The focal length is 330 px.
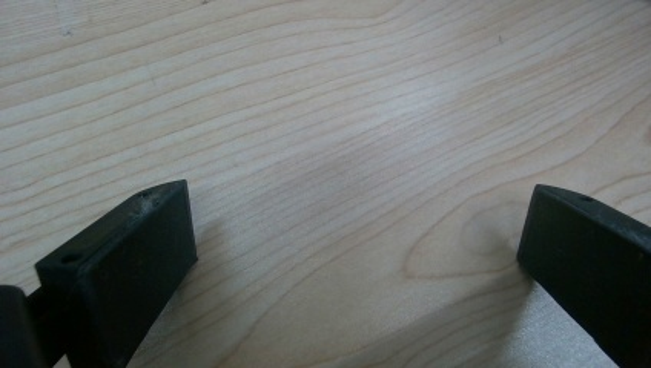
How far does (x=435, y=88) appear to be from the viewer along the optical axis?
0.399 feet

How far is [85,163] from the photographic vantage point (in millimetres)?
108

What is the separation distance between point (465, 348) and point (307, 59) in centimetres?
10.9

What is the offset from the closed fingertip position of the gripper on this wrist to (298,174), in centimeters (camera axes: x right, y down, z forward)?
(-1.8, -1.1, -0.7)

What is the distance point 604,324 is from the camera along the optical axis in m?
0.062

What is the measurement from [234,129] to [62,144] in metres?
0.058

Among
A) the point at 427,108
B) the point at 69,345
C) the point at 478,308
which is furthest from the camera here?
the point at 427,108

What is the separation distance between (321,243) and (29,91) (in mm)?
120

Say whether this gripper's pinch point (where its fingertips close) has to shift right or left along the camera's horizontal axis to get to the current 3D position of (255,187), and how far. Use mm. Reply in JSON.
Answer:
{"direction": "left", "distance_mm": 32}

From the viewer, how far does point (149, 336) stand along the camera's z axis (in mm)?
87

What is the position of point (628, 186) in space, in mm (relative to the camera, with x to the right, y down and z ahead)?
(97, 1, 105)

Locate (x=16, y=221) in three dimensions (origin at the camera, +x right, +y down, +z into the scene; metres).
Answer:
(-0.093, 0.011, 0.100)

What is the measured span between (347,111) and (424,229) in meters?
0.048

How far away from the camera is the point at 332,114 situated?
0.117 metres

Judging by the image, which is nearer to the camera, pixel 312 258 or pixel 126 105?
pixel 312 258

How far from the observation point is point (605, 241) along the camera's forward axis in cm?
6.1

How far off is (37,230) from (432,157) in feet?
0.405

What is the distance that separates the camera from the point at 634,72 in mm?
125

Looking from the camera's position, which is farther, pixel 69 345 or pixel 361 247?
pixel 361 247

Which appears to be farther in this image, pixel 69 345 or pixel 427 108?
pixel 427 108

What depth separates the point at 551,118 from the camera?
11.6cm

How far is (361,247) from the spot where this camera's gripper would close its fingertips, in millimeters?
20

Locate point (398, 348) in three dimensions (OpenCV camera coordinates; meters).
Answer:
(0.019, 0.043, 0.086)

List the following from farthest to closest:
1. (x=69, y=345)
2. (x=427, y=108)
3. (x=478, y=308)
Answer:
1. (x=427, y=108)
2. (x=478, y=308)
3. (x=69, y=345)

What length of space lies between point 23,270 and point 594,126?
186 millimetres

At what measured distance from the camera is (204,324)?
88 millimetres

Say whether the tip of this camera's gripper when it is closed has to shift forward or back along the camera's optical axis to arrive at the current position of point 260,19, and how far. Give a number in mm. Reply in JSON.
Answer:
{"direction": "forward", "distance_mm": 23}
